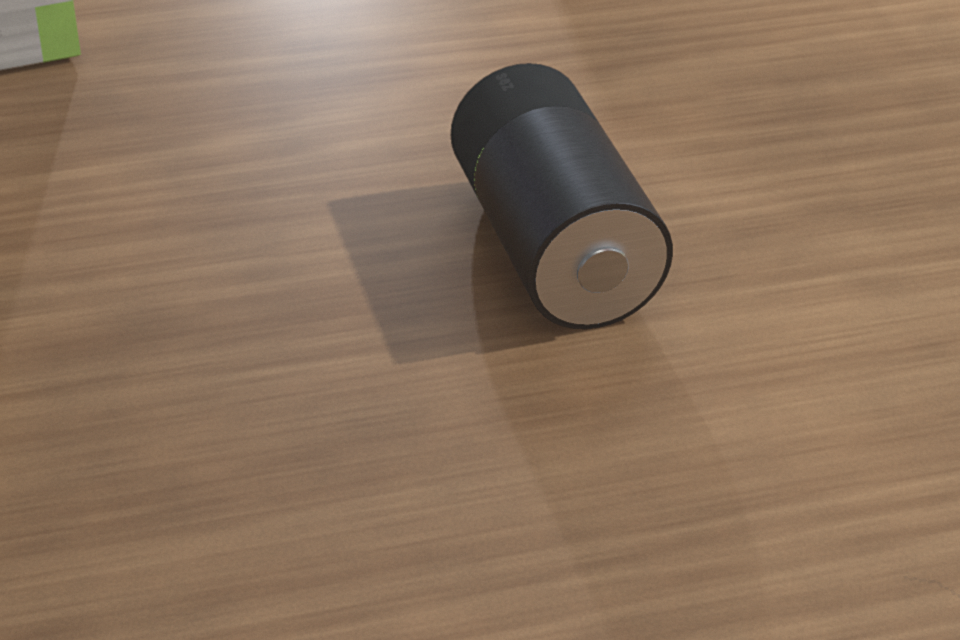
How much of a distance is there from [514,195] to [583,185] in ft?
0.058

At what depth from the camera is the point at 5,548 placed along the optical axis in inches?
14.87

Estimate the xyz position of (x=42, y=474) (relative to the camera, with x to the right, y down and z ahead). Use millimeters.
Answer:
(-88, 31, 394)

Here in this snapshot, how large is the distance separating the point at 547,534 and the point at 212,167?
152 millimetres

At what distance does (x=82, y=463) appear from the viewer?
39.7cm

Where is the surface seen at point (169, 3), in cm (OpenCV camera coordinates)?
(-8.7, -8.8, 54.9)

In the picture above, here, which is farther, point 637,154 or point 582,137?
point 637,154

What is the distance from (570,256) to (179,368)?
0.285ft

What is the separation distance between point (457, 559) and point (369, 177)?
0.439 feet

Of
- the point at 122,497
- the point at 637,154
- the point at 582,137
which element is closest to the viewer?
the point at 122,497

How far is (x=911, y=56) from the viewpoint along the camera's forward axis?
1.725 ft

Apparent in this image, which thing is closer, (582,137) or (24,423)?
(24,423)

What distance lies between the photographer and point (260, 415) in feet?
1.341

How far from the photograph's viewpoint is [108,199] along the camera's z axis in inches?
18.59

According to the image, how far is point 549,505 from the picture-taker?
0.387 meters

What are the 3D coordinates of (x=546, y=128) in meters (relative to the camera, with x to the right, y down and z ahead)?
(0.015, -0.042, 0.436)

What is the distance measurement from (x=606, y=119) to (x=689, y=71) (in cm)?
3.3

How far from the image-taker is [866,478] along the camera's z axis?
0.393 metres

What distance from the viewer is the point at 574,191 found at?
1.367 feet

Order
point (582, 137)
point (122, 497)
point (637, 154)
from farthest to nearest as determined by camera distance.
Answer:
point (637, 154) > point (582, 137) > point (122, 497)

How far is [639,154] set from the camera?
1.600ft

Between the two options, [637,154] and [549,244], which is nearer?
[549,244]
